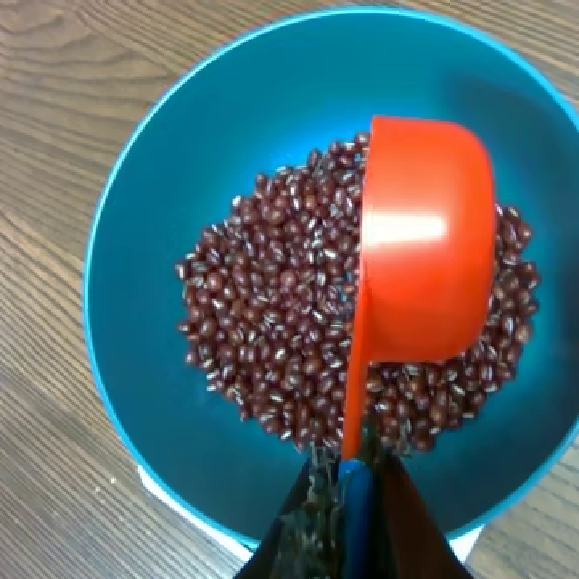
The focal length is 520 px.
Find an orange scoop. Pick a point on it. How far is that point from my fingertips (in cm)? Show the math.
Where the fingertips would meet: pixel (368, 479), depth ≈ 9.5 cm
Orange scoop: pixel (428, 192), depth ≈ 11.0 cm
Ahead = object depth − fingertip depth = 11.0 − 9.5 = 1.5 cm
Right of the fingertips ≈ 1.3 cm
Down from the fingertips ≈ -5.5 cm
Distance = √(ahead² + right² + down²) = √(1.5² + 1.3² + (-5.5)²) = 5.8 cm
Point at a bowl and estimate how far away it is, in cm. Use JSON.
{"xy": [335, 66], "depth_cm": 18.6}
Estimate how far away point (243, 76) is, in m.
0.182
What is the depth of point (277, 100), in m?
0.196
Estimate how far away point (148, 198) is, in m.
0.188
